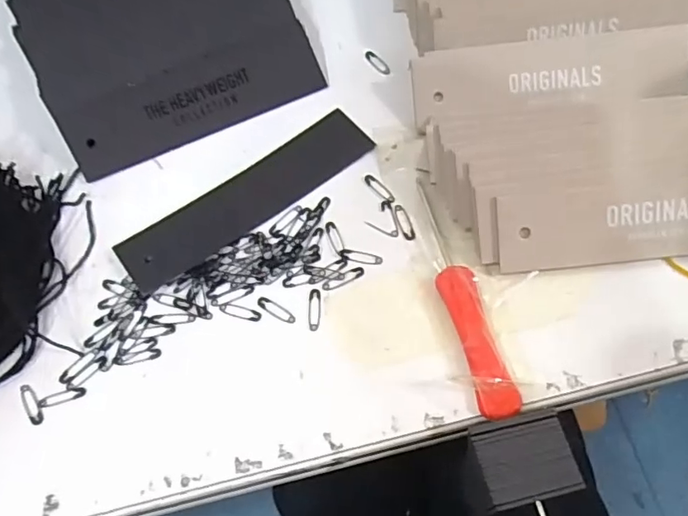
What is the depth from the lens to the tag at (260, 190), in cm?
25.1
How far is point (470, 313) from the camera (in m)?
0.22
